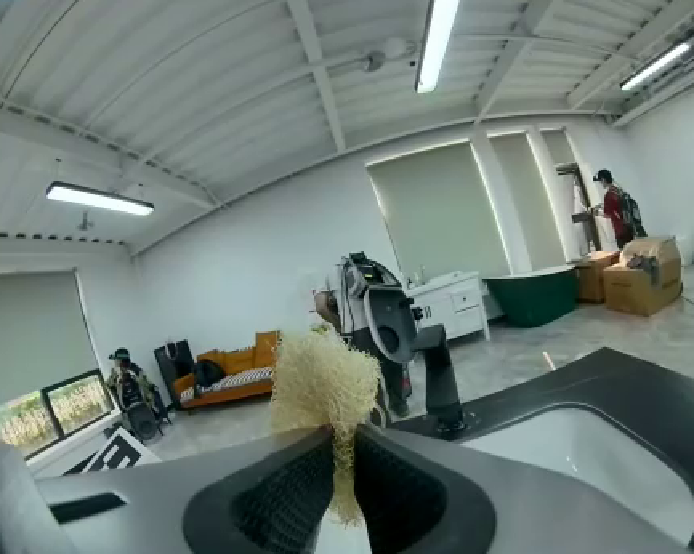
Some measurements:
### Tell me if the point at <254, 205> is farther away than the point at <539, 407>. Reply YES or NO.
YES

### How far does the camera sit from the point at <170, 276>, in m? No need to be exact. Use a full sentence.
In camera coordinates, the point at <170, 276> has a depth of 3.3 m.

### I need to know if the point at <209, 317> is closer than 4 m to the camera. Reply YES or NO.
YES

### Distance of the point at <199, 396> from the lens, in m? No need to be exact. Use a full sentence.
The point at <199, 396> lies at roughly 2.6 m from the camera.

